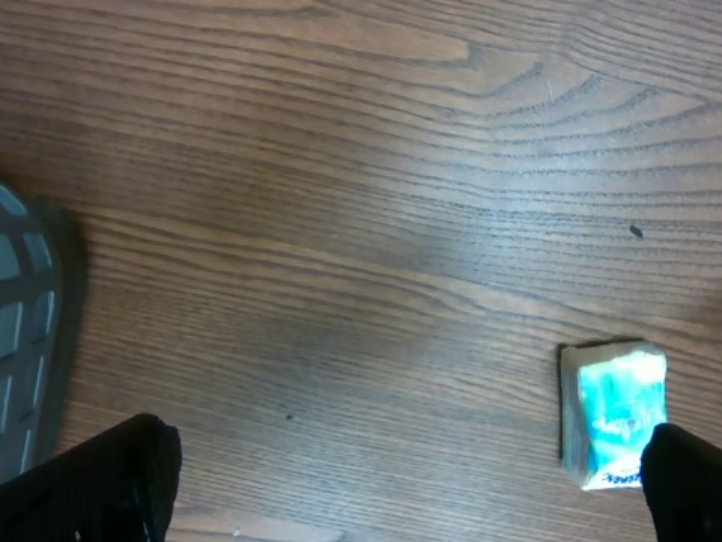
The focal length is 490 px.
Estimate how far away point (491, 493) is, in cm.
28.8
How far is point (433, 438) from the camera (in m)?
0.282
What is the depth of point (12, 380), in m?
0.200
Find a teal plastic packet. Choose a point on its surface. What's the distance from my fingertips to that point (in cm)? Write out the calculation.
Where the fingertips would meet: at (403, 446), depth ≈ 9.5 cm
Teal plastic packet: at (611, 374), depth ≈ 24.9 cm
Forward = object depth − fingertip depth = 24.9 − 9.5 = 15.4 cm
Right of the fingertips ≈ 10.5 cm
Down from the fingertips ≈ 1.8 cm
Total distance = √(forward² + right² + down²) = √(15.4² + 10.5² + 1.8²) = 18.7 cm
